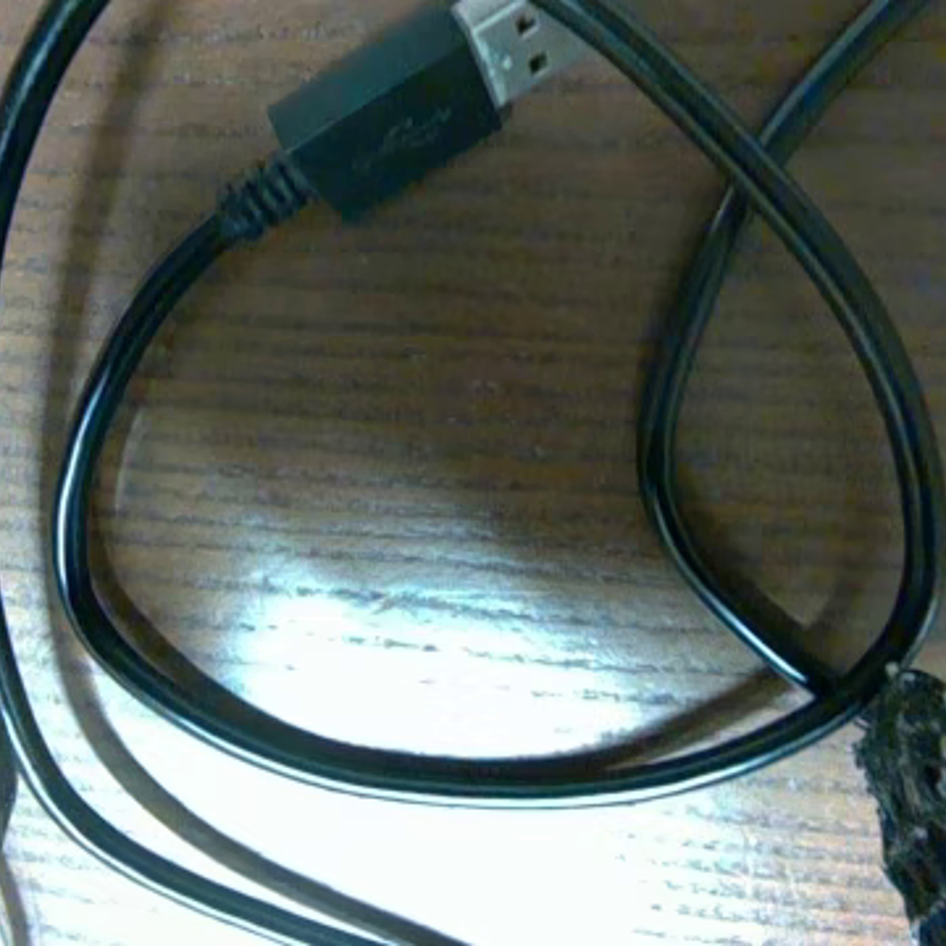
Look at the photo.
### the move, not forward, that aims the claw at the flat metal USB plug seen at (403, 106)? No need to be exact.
Left by 0 centimetres, then up by 7 centimetres.

